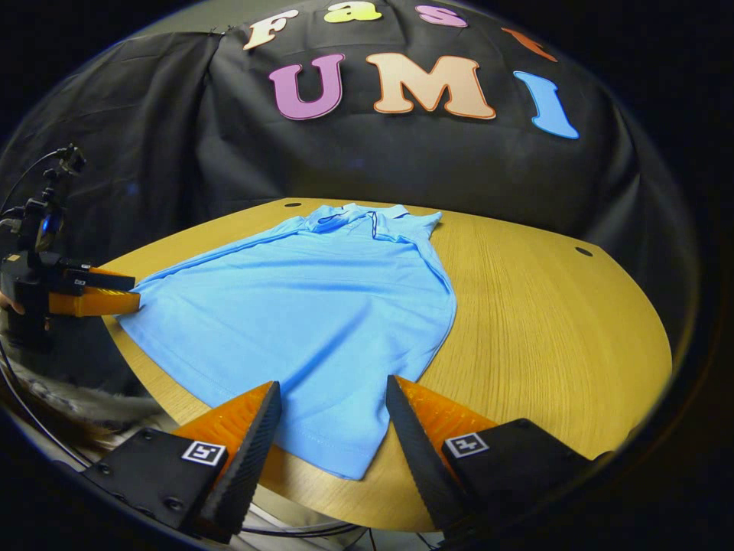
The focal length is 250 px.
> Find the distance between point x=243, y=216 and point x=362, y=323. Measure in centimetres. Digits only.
60.9
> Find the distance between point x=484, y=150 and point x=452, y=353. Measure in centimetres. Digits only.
69.0
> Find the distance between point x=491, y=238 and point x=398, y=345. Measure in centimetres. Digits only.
40.4
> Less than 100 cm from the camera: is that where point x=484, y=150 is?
Yes.
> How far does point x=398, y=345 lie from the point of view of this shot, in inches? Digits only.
8.0
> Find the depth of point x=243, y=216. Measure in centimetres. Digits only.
64.9
